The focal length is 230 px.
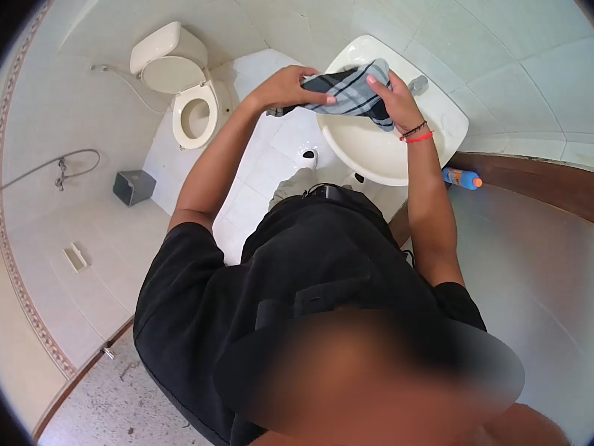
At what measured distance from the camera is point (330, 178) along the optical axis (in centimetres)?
153.5

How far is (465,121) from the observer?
1.908 feet

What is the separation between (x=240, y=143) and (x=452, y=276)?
0.433 metres

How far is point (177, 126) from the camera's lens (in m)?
1.278

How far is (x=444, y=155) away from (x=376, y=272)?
0.642m

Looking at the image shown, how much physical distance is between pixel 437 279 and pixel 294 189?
463 mm

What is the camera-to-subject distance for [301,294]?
19.6 cm

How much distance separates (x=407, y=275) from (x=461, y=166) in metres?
0.774

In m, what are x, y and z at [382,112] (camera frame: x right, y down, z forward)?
(0.160, -0.214, 0.379)

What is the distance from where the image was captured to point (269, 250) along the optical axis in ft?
0.977

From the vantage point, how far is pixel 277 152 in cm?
154.2

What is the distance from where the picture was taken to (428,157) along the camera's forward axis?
35.1cm

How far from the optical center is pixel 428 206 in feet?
1.162

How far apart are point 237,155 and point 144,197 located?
1.871m

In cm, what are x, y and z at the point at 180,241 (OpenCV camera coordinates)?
(-16.8, 2.6, 29.6)

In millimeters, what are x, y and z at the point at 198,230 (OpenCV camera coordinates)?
(-158, 11, 344)

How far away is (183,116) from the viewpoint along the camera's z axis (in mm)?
1275
